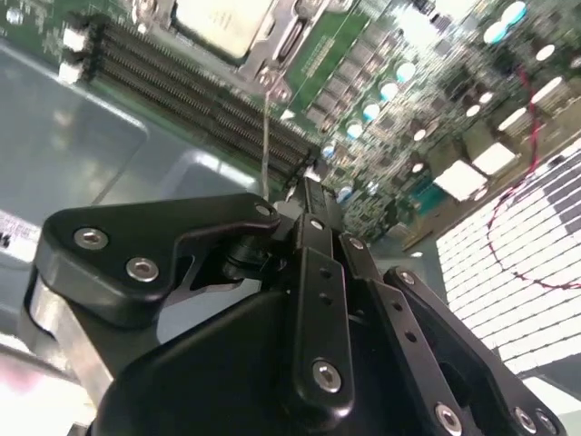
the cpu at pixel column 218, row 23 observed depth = 17.8 cm
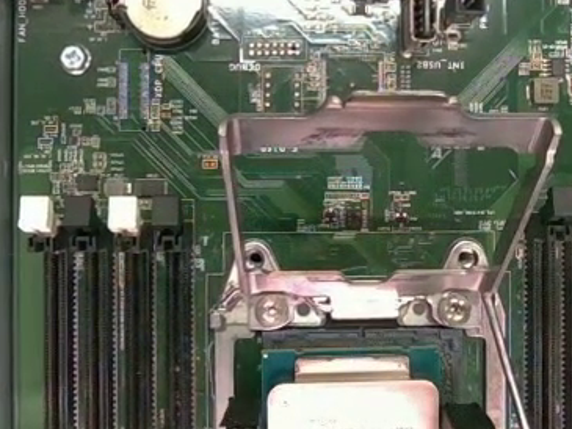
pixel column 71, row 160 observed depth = 16.6 cm
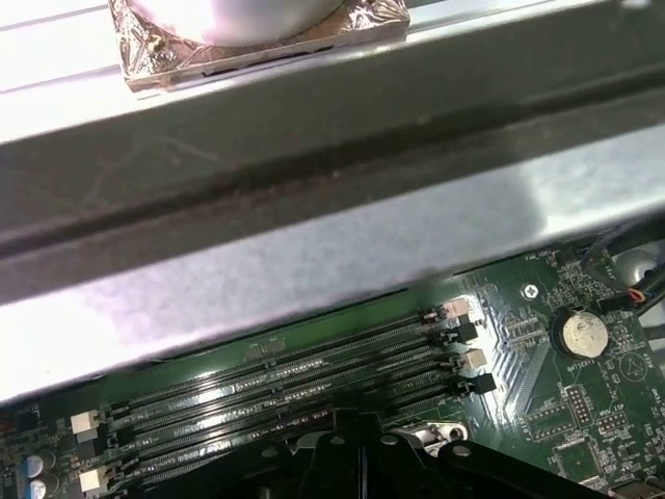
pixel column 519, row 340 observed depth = 18.1 cm
